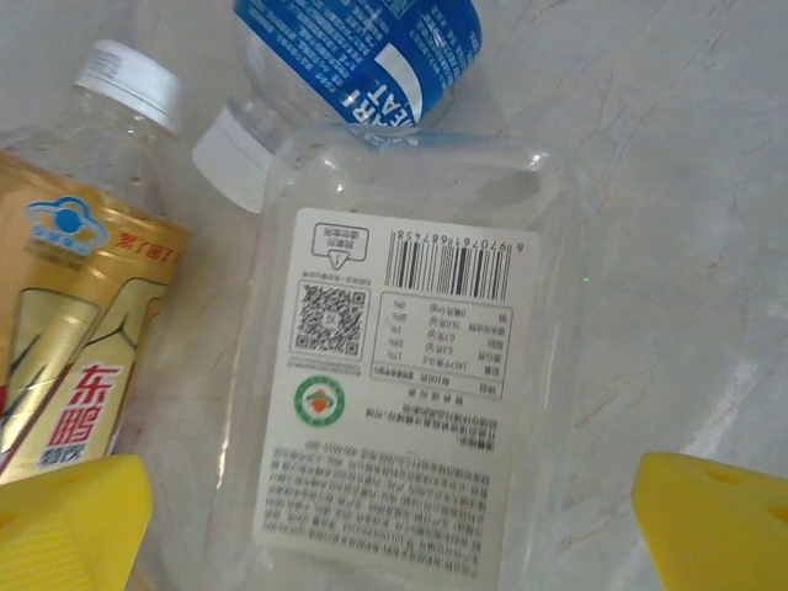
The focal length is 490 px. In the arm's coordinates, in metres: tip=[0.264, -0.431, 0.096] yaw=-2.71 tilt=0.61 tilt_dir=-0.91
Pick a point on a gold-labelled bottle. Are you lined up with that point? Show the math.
Gold-labelled bottle: at (73, 333)
Where the gripper would land, going straight down: (406, 457)
Error right in the image ≈ -0.093 m
Error up in the image ≈ 0.032 m
Image right, in the arm's axes = (cos(yaw), sin(yaw)) = (cos(-2.71), sin(-2.71)) = (-0.908, -0.418)
Image up, in the arm's axes = (-sin(yaw), cos(yaw)) = (0.418, -0.908)
Move = error right · image right + error up · image up = -0.093 · (-0.908, -0.418) + 0.032 · (0.418, -0.908) = (0.098, 0.010) m
Goal = tip + move = (0.264, -0.431) + (0.098, 0.010) = (0.362, -0.421) m
Distance to move = √(0.098² + 0.010²) = 0.099 m
Lined up (within 0.02 m)? 0.099 ≥ 0.02, so no
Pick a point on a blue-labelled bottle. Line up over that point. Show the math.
Blue-labelled bottle: at (357, 48)
Where the gripper would land, going straight down: (406, 457)
Error right in the image ≈ -0.009 m
Error up in the image ≈ 0.102 m
Image right, in the arm's axes = (cos(yaw), sin(yaw)) = (cos(-2.71), sin(-2.71)) = (-0.908, -0.418)
Image up, in the arm's axes = (-sin(yaw), cos(yaw)) = (0.418, -0.908)
Move = error right · image right + error up · image up = -0.009 · (-0.908, -0.418) + 0.102 · (0.418, -0.908) = (0.051, -0.089) m
Goal = tip + move = (0.264, -0.431) + (0.051, -0.089) = (0.315, -0.520) m
Distance to move = √(0.051² + (-0.089)²) = 0.103 m
Lined up before the move (within 0.02 m)? 0.103 ≥ 0.02, so no
